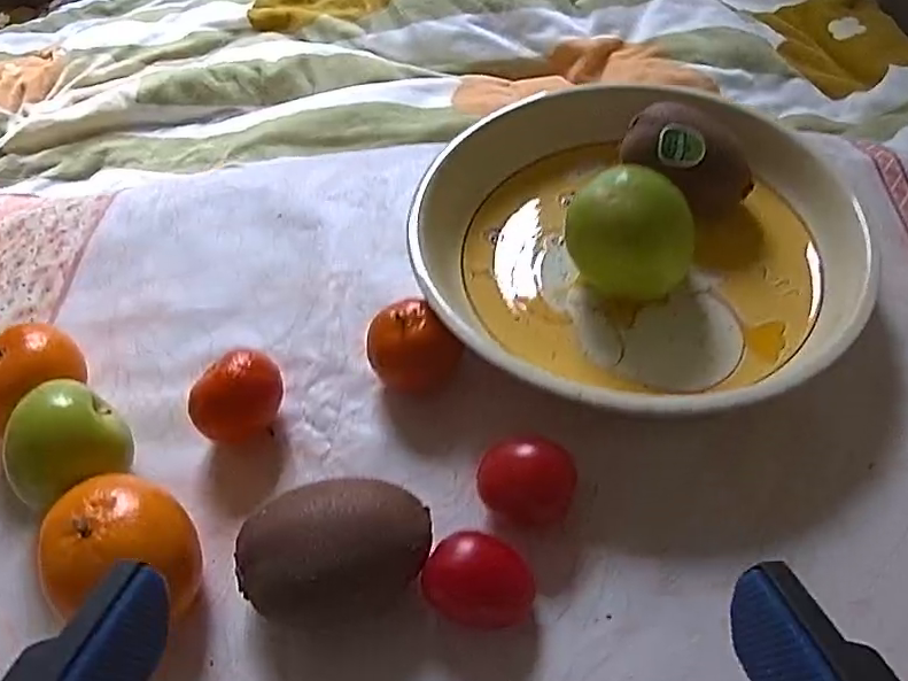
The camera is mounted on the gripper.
1. Hey, how wide's the tomato? Use centimetres. Roughly is fine. Say it as you would aloud.
Four centimetres
2. The green apple or the flowered duvet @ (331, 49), farther from camera?
The flowered duvet
3. Let me know the depth of the stickered kiwi. Use centimetres. Roughly is fine. Say it as you would aloud.
Twenty-eight centimetres
